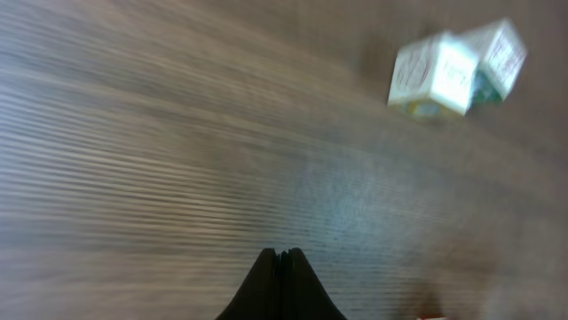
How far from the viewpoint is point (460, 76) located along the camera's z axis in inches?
5.58

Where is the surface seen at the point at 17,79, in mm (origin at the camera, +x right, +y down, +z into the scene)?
(-83, -25, 88)

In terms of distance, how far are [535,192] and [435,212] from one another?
130 mm

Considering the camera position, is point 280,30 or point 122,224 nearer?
point 122,224

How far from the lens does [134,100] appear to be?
0.10m

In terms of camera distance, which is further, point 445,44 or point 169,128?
point 445,44

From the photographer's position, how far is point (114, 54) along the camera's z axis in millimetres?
100

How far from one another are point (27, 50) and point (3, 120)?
2.3cm

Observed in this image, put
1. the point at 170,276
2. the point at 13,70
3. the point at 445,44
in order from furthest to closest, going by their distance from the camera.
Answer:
the point at 445,44 → the point at 170,276 → the point at 13,70

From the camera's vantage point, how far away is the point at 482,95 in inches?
6.83

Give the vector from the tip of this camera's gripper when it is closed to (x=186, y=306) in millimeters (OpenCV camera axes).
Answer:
(-38, 24, 18)

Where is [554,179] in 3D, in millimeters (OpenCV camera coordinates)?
(240, 16, 254)

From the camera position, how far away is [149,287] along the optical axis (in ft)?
0.35

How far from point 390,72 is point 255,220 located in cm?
10.9

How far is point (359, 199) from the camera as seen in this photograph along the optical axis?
15.2 centimetres

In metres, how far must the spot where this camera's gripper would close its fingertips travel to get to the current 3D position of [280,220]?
0.04

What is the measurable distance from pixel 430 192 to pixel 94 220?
0.17 m

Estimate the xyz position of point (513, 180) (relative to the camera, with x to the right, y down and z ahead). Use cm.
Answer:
(17.8, 1.5, 22.2)

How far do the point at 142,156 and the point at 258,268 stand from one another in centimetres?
6.2

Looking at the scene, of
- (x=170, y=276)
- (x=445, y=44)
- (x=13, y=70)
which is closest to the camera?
(x=13, y=70)

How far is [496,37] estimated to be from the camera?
15.4cm

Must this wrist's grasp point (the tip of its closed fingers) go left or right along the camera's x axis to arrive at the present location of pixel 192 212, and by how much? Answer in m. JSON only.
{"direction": "left", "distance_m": 0.036}

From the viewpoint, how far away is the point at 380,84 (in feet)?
0.51

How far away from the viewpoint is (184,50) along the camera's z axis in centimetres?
11.0

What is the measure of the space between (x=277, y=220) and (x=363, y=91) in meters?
0.08

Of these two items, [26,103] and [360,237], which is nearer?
[26,103]

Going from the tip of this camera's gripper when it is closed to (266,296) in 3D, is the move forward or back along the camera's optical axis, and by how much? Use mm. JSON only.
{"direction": "back", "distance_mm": 32}
